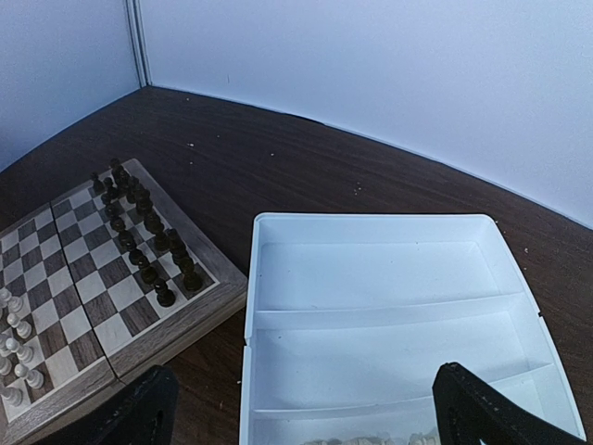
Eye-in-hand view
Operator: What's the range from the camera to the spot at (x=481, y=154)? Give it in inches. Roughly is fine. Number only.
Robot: 18
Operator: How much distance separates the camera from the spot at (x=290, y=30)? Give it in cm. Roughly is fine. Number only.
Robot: 49
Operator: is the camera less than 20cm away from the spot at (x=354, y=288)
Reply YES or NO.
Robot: NO.
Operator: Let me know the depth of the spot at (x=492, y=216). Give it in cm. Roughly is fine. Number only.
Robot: 39
